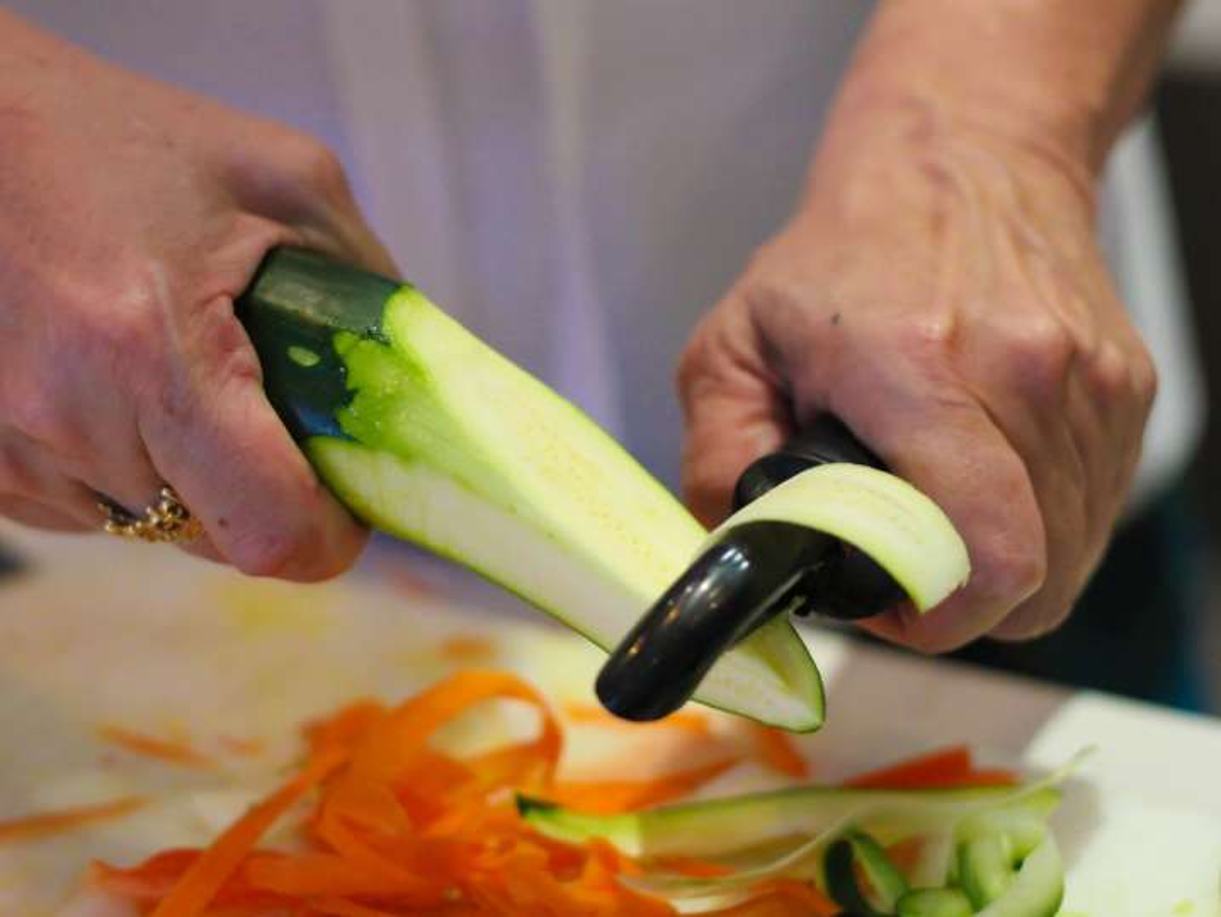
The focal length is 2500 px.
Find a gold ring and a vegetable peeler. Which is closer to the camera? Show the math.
Gold ring: pixel (153, 519), depth ≈ 60.8 cm
Vegetable peeler: pixel (747, 584), depth ≈ 52.6 cm
Compare the depths: 52.6 < 60.8
Closer: vegetable peeler
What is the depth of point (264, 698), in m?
0.751
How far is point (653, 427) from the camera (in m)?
0.852
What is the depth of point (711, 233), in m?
0.830
